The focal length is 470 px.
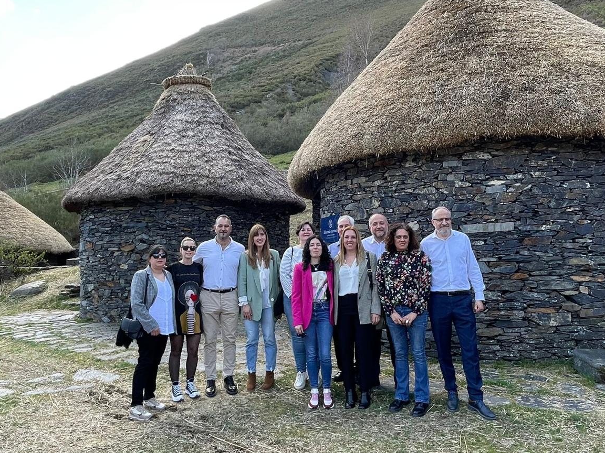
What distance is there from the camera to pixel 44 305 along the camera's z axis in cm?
1161

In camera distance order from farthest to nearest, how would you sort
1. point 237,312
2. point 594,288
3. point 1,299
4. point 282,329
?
1. point 1,299
2. point 282,329
3. point 594,288
4. point 237,312

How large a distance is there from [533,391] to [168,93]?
33.9 feet

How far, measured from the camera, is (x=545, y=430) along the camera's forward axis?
390 cm

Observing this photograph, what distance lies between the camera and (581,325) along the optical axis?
5807 mm

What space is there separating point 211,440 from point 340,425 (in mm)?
1077

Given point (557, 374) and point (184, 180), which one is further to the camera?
point (184, 180)

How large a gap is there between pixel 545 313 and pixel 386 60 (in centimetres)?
469

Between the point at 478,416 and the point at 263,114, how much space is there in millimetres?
34069

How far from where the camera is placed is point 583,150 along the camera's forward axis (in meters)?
5.92

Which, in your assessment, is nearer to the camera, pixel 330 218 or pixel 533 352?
pixel 533 352

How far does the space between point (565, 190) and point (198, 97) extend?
8614 millimetres

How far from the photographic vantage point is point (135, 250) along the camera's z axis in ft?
31.3

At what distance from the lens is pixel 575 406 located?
4.43 metres

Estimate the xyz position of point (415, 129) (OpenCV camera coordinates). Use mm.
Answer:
(1511, -1298, 6298)

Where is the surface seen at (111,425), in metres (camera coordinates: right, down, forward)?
(-1.65, 1.72, 4.10)

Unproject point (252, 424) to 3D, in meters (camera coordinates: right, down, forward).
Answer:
(-0.43, 1.70, 4.08)

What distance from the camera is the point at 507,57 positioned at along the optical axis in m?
6.53

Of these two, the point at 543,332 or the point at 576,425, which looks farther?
the point at 543,332

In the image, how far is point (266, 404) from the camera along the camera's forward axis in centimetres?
456

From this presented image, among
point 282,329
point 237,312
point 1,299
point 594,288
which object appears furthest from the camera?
point 1,299

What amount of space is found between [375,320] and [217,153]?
22.1 feet

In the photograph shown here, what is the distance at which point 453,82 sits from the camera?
652 cm
